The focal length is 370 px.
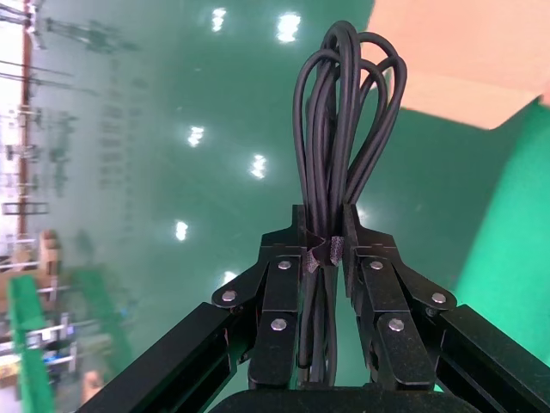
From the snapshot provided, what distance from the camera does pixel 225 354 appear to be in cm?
10.0

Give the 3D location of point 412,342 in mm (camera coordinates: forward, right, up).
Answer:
(86, 33, -32)

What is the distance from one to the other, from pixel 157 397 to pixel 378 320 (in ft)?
0.178

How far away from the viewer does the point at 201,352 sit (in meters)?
0.091

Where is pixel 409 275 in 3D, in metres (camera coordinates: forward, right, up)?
(0.114, 0.043, -0.022)

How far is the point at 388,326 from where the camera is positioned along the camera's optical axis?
0.298 feet

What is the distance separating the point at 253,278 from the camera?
11.5 cm

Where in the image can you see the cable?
[346,111]

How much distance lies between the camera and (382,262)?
0.386ft

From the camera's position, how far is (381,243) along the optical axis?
0.433 feet

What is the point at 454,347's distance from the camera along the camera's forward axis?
93 mm

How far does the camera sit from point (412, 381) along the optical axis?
76 mm

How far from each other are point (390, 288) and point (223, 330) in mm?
48
